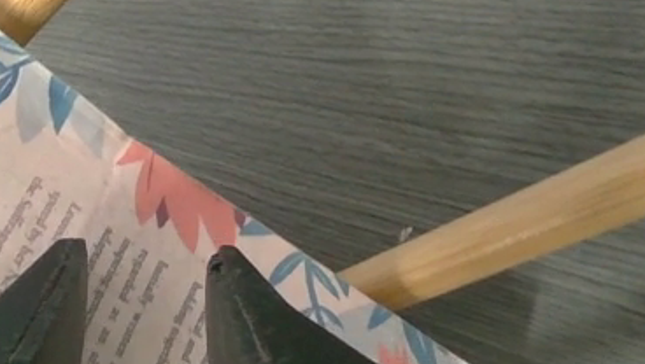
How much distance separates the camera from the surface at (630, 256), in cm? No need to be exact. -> Approximately 21 centimetres
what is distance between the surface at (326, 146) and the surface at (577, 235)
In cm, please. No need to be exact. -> Approximately 10 centimetres
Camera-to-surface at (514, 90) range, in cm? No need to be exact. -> Approximately 22 centimetres
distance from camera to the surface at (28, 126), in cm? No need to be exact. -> Approximately 13 centimetres
